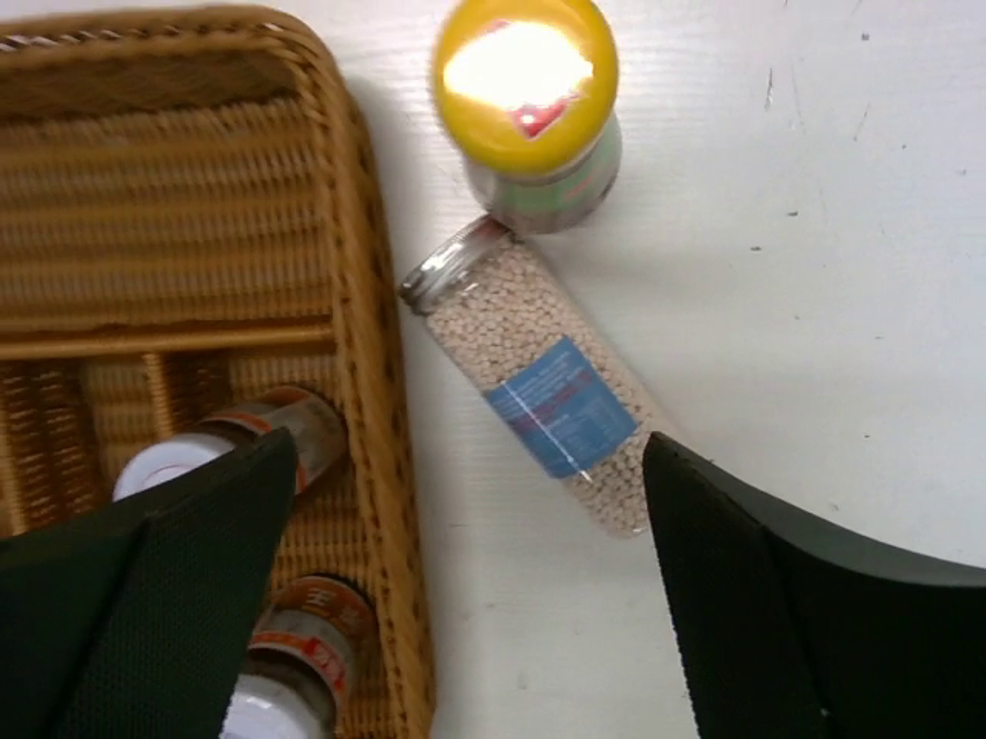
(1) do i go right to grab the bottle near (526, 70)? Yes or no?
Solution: yes
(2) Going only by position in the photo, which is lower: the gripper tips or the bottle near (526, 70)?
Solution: the gripper tips
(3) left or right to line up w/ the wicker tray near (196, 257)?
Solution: left
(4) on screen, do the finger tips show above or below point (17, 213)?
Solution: below
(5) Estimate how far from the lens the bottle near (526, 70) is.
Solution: 102 millimeters
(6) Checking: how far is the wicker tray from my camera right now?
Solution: 307 millimeters
